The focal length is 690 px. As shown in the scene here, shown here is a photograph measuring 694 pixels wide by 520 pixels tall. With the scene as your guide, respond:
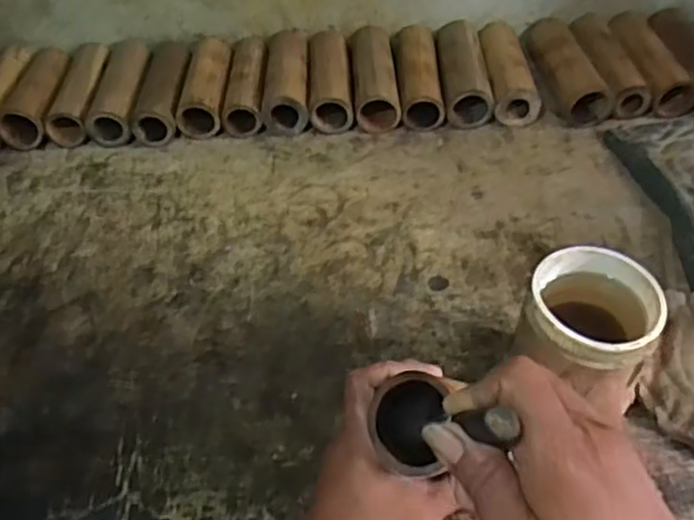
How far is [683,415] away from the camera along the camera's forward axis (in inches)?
22.58

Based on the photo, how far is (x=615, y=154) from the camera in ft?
2.678

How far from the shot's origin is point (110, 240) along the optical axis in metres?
0.754

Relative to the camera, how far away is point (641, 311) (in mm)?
540

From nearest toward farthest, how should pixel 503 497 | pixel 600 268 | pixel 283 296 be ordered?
pixel 503 497, pixel 600 268, pixel 283 296

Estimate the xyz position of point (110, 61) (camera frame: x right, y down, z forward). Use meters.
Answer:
(-0.329, -0.276, 0.940)

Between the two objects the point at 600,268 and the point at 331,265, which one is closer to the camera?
the point at 600,268

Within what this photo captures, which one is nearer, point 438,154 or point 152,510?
point 152,510

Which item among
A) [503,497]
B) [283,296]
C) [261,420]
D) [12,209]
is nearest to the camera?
[503,497]

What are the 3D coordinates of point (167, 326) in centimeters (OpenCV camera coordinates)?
(-17.5, 6.5, 67.2)

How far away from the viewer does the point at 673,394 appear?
0.584 m

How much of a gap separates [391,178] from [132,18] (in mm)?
440

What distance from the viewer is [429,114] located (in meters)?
0.856

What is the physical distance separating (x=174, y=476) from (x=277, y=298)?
7.73 inches

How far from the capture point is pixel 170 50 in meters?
0.954

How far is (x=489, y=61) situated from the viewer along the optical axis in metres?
0.895

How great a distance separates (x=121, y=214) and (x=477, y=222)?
15.74 inches

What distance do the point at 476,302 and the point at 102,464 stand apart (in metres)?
0.366

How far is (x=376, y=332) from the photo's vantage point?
65.4 centimetres

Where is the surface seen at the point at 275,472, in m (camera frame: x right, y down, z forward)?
(-0.059, 0.174, 0.572)

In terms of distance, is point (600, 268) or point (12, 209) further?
point (12, 209)

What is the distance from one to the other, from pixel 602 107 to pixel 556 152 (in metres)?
0.088

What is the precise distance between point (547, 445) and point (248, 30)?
803 millimetres
